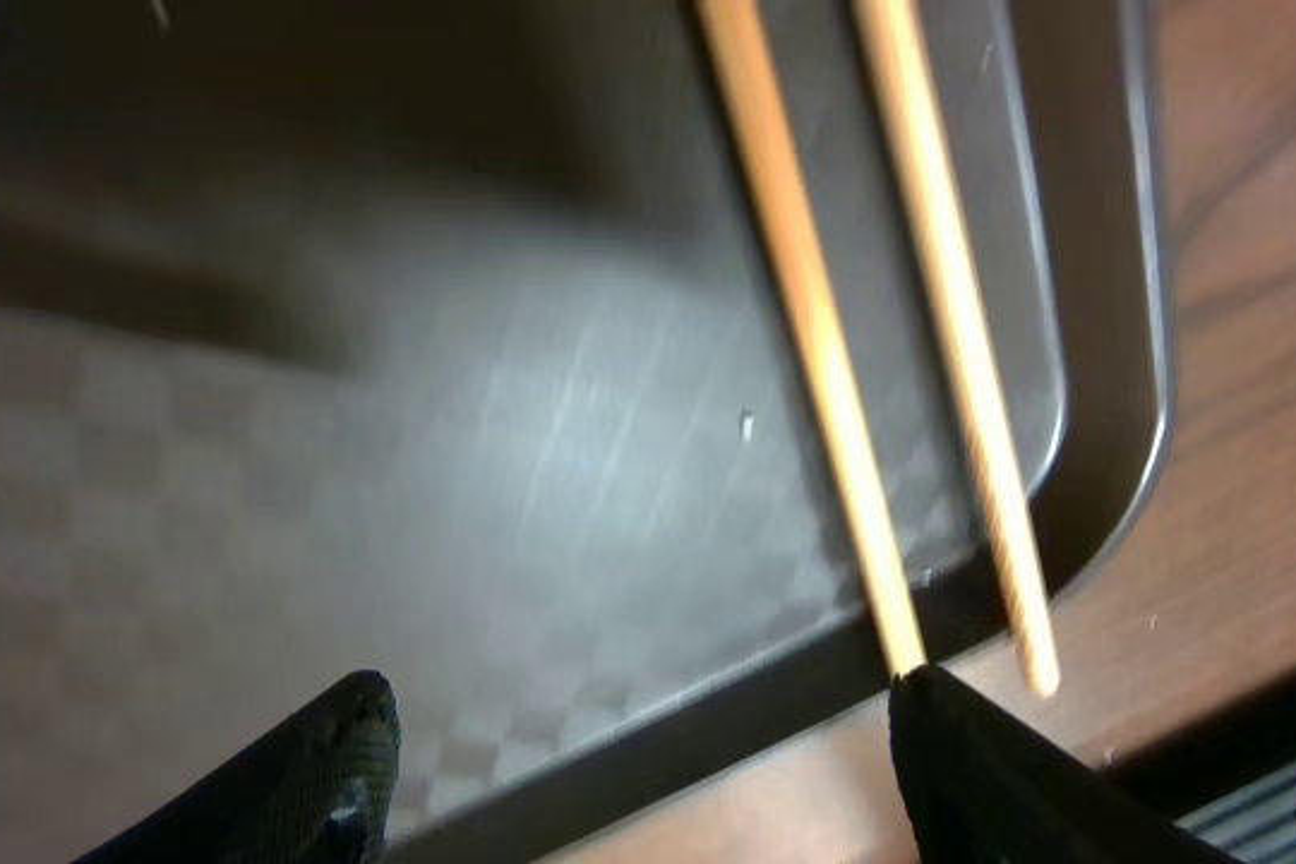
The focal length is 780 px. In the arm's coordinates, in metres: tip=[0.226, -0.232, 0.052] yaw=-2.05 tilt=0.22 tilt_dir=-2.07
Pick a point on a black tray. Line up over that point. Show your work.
Black tray: pixel (339, 363)
Where the gripper would land: (571, 474)
Offset right in the image ≈ -0.038 m
Offset up in the image ≈ 0.024 m
Image right, in the arm's axes = (cos(yaw), sin(yaw)) = (cos(-2.05), sin(-2.05)) = (-0.461, -0.887)
Image up, in the arm's axes = (-sin(yaw), cos(yaw)) = (0.887, -0.461)
Move = offset right × image right + offset up × image up = -0.038 × (-0.461, -0.887) + 0.024 × (0.887, -0.461) = (0.039, 0.023) m
Goal = tip + move = (0.226, -0.232) + (0.039, 0.023) = (0.265, -0.209) m
Length of the move = √(0.039² + 0.023²) = 0.045 m
Lined up before moving (within 0.02 m)? 0.045 ≥ 0.02, so no
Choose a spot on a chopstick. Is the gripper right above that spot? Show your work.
Chopstick: pixel (980, 373)
Where the gripper would land: (571, 474)
Offset right in the image ≈ 0.078 m
Offset up in the image ≈ 0.018 m
Image right, in the arm's axes = (cos(yaw), sin(yaw)) = (cos(-2.05), sin(-2.05)) = (-0.461, -0.887)
Image up, in the arm's axes = (-sin(yaw), cos(yaw)) = (0.887, -0.461)
Move = offset right × image right + offset up × image up = 0.078 × (-0.461, -0.887) + 0.018 × (0.887, -0.461) = (-0.020, -0.077) m
Goal = tip + move = (0.226, -0.232) + (-0.020, -0.077) = (0.206, -0.309) m
Length of the move = √((-0.020)² + (-0.077)²) = 0.080 m
Lined up (within 0.02 m)? 0.080 ≥ 0.02, so no
